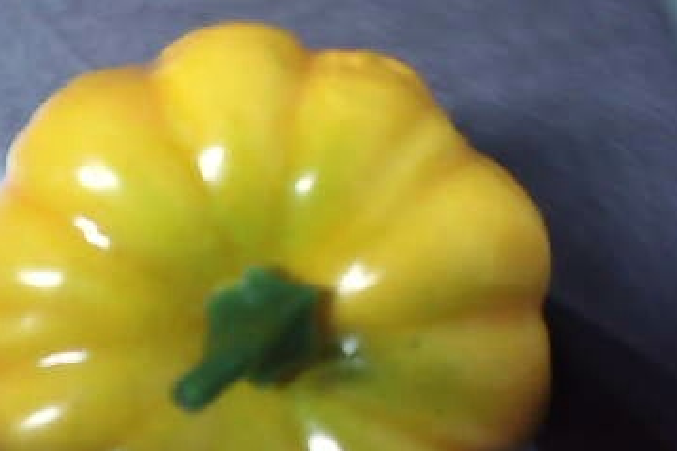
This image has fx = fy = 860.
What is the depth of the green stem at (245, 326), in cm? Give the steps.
Actual span ≈ 1.0 cm
Endpoints: (233, 284), (262, 385)
Span in pixels = √((262 − 233)² + (385 − 284)²) = 105 px
Distance from the camera = focal length × actual span / span in pixels = 860 × 1.0 / 105 = 8.2 cm
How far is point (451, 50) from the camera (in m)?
0.20
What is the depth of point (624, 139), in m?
0.19
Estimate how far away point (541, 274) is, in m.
0.10
